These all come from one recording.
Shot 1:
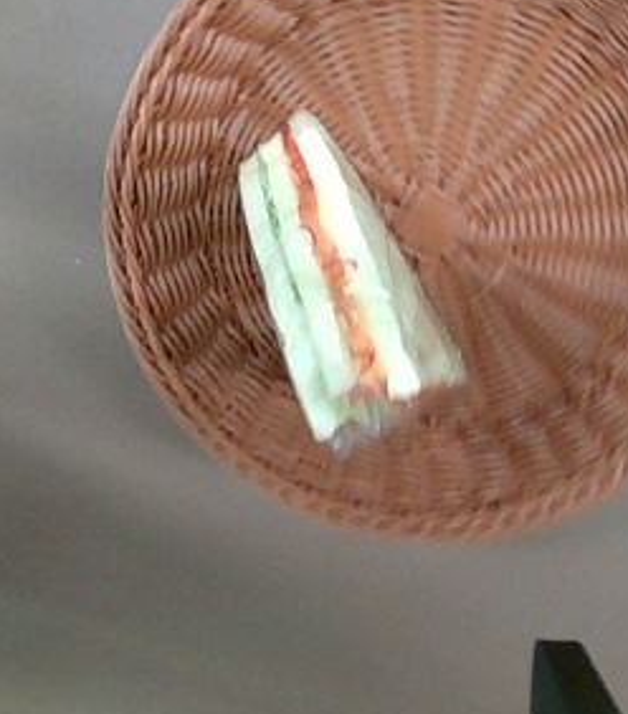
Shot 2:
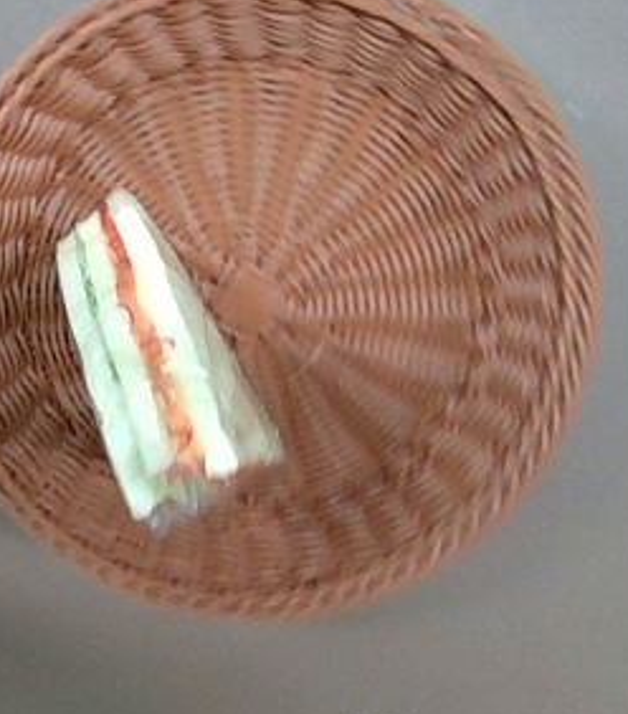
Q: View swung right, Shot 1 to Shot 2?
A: yes
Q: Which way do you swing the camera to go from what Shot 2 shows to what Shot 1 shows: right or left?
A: left
